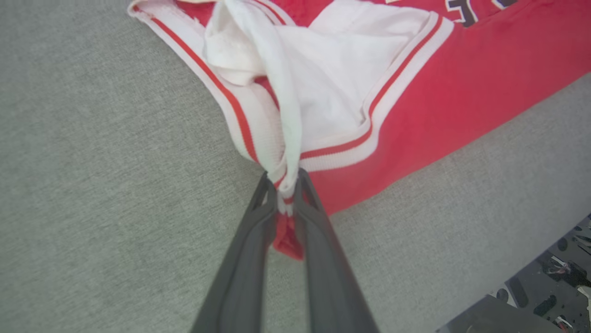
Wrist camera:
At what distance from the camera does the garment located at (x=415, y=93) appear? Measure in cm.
14.0 cm
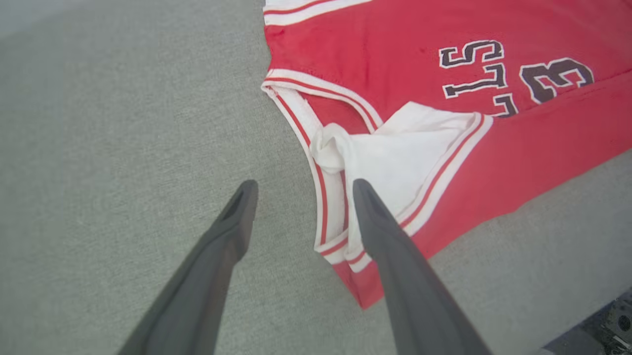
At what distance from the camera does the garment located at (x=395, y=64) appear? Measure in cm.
22.3 cm
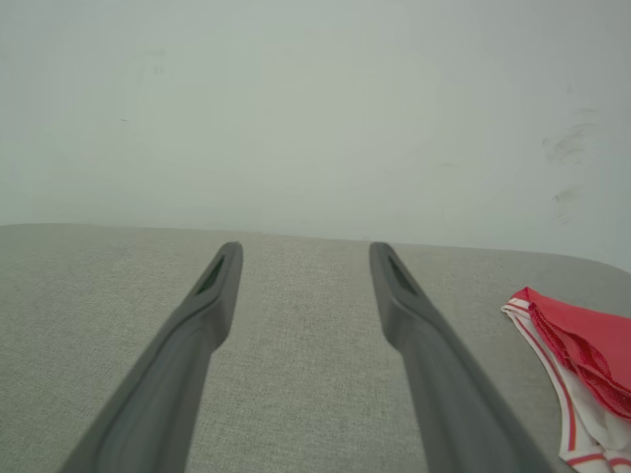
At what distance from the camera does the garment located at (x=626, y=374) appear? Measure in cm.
20.4 cm
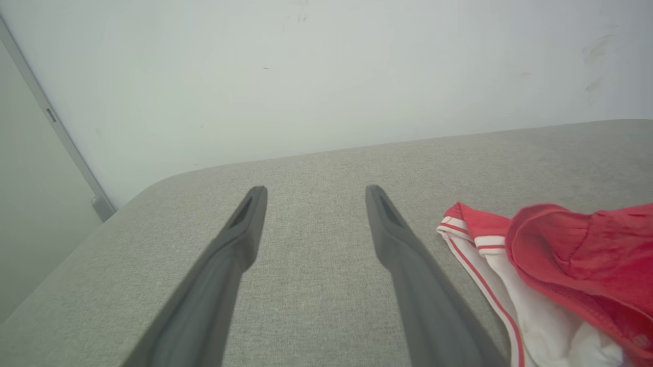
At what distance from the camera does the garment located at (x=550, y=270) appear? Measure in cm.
18.1 cm
